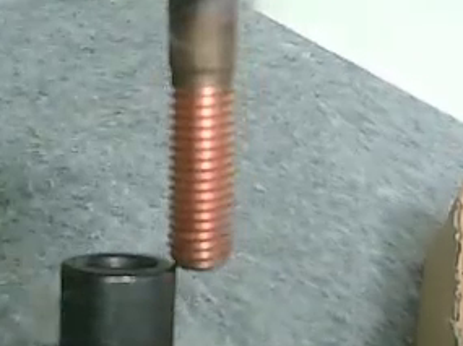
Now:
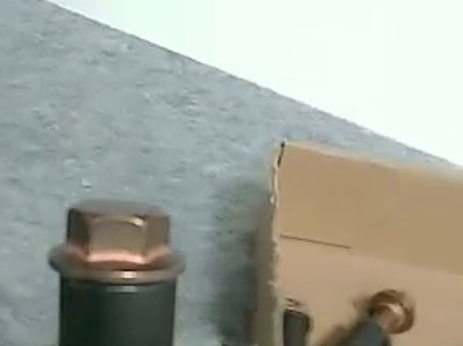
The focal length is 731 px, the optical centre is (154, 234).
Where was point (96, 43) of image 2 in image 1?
[278, 47]
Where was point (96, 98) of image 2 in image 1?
[274, 103]
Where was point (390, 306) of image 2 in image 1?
out of view
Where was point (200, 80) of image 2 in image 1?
[379, 97]
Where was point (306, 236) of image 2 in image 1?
out of view
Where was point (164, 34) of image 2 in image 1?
[348, 46]
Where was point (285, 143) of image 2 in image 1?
out of view
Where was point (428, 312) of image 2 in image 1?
out of view
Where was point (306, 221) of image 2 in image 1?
out of view
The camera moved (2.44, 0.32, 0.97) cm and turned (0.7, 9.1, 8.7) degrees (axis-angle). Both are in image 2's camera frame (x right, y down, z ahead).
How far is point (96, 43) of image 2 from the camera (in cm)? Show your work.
Match in image 1: (278, 47)
Lens distortion: small
With the camera's turn undone = (278, 47) rotated by (-0.7, -9.1, -8.7) degrees = (132, 51)
Shift in x = 132 − 96 = 36 px
Pixels from centre = 132 − 154 = -22 px
Depth = (focal length × move right − pixels from centre × move ahead) / shift = (731 × 2.44 − (-22) × 0.97) / 36 = (1783.64 − (-21.34)) / 36 = 1804.98 / 36 = 50.1 cm
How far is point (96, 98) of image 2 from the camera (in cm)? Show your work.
Match in image 1: (274, 103)
Lens distortion: small
With the camera's turn undone = (274, 103) rotated by (-0.7, -9.1, -8.7) degrees = (137, 106)
Shift in x = 137 − 96 = 41 px
Pixels from centre = 137 − 154 = -17 px
Depth = (focal length × move right − pixels from centre × move ahead) / shift = (731 × 2.44 − (-17) × 0.97) / 41 = (1783.64 − (-16.49)) / 41 = 1800.13 / 41 = 43.9 cm
